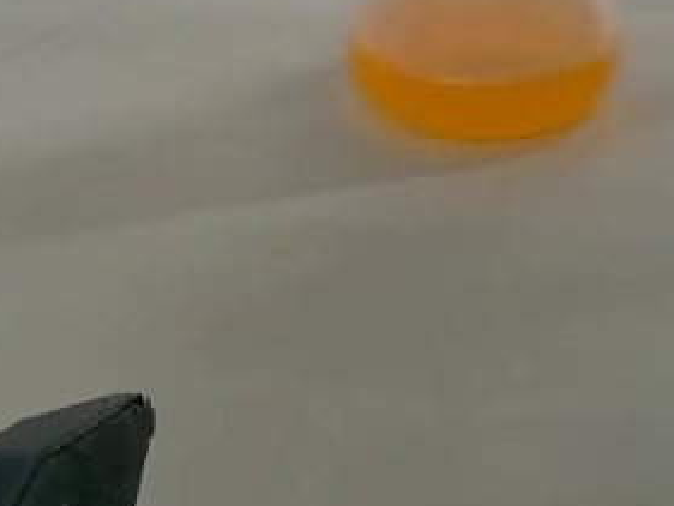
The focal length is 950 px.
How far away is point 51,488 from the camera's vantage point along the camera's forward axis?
0.241 ft

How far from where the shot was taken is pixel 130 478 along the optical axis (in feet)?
0.311

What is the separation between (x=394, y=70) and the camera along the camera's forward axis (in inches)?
11.14

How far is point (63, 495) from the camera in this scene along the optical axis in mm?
76

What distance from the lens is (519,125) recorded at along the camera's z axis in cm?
27.5

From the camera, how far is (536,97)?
27.2cm

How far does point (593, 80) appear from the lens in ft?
0.914
